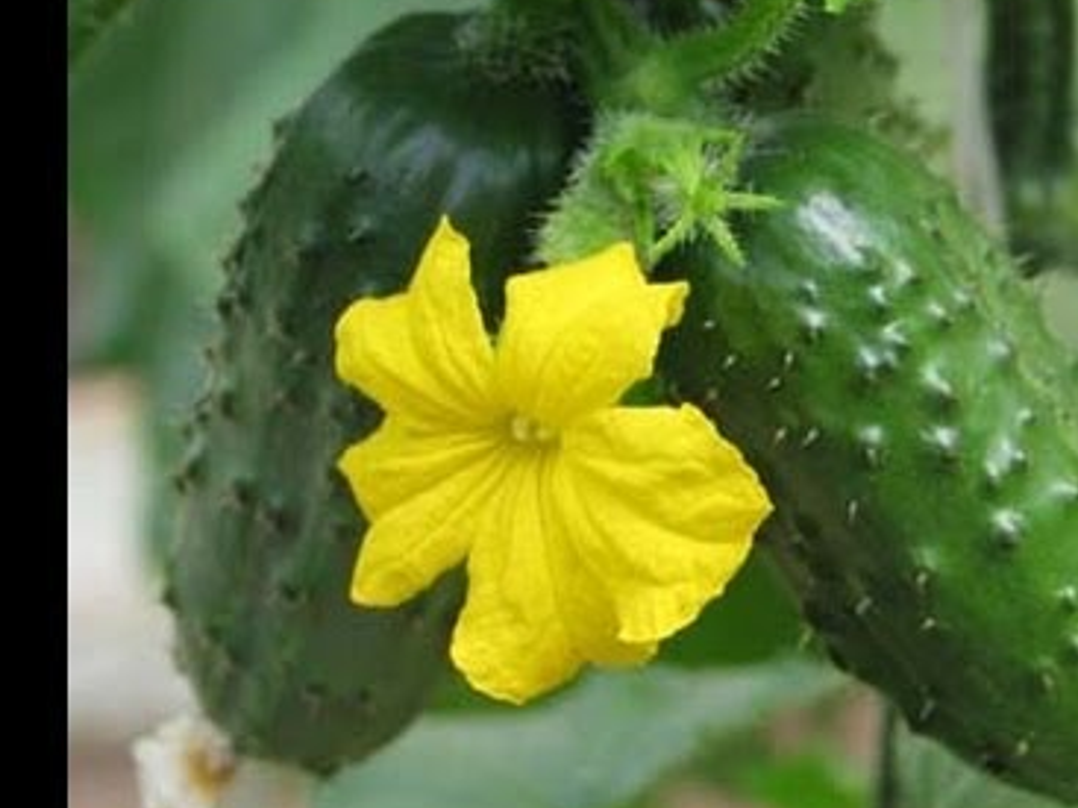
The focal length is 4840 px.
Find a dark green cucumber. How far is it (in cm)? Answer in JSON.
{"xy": [298, 404], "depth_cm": 57.8}
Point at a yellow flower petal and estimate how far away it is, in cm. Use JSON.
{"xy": [533, 600], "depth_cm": 53.3}
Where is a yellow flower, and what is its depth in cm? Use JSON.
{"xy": [539, 465], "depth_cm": 54.1}
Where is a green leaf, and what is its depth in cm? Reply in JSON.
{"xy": [550, 756], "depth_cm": 75.6}
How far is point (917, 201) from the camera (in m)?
0.564
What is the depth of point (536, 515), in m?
0.537
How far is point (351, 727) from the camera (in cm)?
60.3
